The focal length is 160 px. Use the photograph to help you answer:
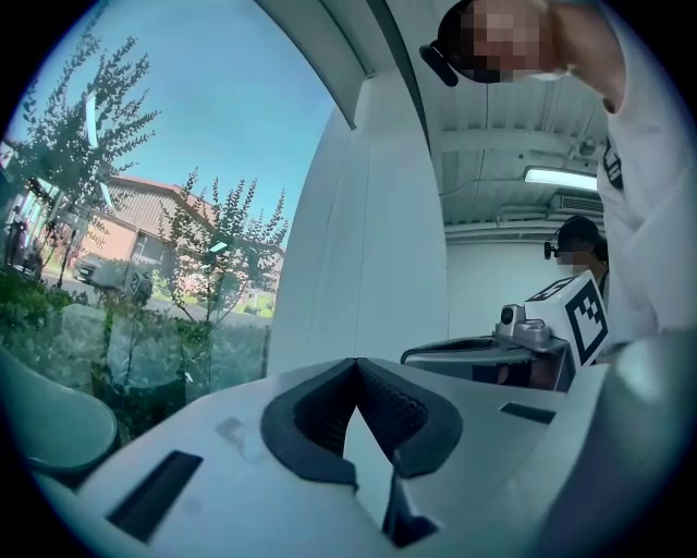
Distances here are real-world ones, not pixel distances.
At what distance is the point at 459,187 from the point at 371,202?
77.25 inches

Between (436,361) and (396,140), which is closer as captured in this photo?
(436,361)

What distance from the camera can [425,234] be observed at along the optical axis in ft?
0.844

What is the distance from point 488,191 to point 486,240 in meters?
0.726

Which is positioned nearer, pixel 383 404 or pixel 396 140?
pixel 383 404

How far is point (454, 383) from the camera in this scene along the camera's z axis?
61mm

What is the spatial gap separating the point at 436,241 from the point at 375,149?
29.9 cm

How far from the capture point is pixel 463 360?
0.324 ft

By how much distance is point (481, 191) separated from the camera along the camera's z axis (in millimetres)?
1503

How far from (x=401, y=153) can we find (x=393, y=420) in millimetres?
451

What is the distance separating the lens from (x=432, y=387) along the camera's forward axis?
61 millimetres

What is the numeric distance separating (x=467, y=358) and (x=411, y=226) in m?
0.230

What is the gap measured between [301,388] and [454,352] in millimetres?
115

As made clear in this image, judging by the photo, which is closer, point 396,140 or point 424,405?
point 424,405

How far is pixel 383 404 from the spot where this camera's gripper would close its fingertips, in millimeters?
41

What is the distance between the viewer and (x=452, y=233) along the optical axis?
6.490ft

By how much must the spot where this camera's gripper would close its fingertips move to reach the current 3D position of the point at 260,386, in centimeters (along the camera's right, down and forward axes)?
(-5.0, -0.3, -4.6)

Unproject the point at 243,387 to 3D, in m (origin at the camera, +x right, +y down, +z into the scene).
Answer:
(-0.050, 0.051, 0.060)

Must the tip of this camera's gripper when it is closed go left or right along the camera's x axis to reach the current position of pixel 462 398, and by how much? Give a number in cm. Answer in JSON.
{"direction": "right", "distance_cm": 3.7}

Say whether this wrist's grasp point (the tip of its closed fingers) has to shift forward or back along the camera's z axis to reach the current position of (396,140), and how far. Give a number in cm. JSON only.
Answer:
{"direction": "forward", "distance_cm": 22.1}

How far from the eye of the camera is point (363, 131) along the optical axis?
0.394 m

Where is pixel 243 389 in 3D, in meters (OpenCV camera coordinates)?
(-0.049, 0.051, 0.059)

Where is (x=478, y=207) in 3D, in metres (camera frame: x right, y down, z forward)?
(1.721, -0.960, 1.765)

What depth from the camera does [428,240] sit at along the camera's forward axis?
0.253m

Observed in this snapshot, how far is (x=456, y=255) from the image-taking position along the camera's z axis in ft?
7.048

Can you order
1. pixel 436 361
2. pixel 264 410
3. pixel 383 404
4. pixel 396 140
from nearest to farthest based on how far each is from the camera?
pixel 264 410 → pixel 383 404 → pixel 436 361 → pixel 396 140

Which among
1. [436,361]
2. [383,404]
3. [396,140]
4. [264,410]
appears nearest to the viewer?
[264,410]
